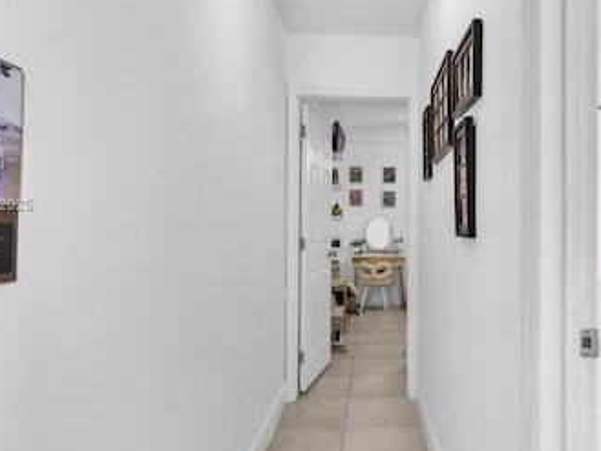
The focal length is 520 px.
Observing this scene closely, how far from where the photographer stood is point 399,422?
311 cm

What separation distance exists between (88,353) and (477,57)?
4.35ft

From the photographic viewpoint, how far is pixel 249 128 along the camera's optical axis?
2.52 m

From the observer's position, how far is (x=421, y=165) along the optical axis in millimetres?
3299

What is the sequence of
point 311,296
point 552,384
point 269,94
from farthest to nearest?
1. point 311,296
2. point 269,94
3. point 552,384

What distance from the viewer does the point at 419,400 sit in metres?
3.22

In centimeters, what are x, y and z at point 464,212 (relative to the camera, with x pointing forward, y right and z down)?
(177, 59, -5)

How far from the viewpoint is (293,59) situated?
3.62 meters

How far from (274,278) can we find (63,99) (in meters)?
2.29

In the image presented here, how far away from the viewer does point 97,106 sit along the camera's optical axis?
46.0 inches

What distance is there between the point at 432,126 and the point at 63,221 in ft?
6.77

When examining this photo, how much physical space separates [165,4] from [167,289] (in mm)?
807

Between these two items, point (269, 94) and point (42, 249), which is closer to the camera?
point (42, 249)

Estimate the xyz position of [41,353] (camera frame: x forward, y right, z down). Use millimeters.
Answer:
(994, -441, 221)

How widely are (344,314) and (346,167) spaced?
2562 millimetres

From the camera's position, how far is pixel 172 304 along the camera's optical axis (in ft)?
5.24

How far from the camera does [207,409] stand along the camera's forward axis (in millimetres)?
1908

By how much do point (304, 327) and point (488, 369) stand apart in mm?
2343

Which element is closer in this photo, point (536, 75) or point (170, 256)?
point (536, 75)

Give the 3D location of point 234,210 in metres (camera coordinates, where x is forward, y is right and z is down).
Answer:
(2.27, -0.27, -0.07)

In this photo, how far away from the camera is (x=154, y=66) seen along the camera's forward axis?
146 centimetres

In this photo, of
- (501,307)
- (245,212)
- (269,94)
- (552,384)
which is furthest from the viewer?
(269,94)

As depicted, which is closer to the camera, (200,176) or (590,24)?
(590,24)
